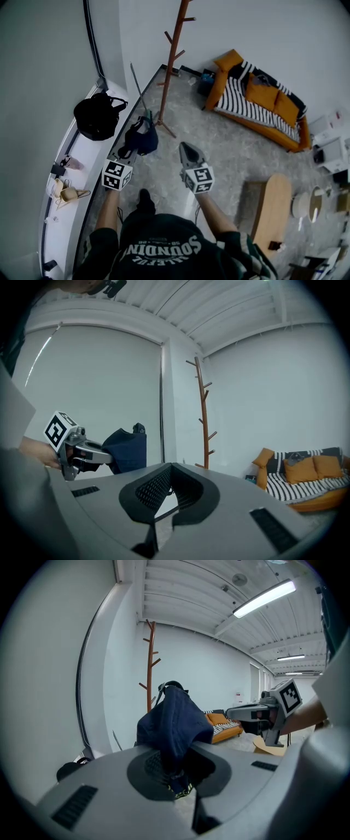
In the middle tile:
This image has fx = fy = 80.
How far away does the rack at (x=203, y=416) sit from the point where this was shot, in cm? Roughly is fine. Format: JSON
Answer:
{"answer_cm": 55}
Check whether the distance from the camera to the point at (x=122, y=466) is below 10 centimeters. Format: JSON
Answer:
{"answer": false}
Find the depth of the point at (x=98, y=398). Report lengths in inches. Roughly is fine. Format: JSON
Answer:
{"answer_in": 24}
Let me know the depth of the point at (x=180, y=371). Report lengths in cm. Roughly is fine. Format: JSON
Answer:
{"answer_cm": 99}
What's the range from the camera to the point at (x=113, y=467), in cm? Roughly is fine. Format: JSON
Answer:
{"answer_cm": 15}
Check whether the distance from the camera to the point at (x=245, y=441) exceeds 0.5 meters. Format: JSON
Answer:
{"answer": true}
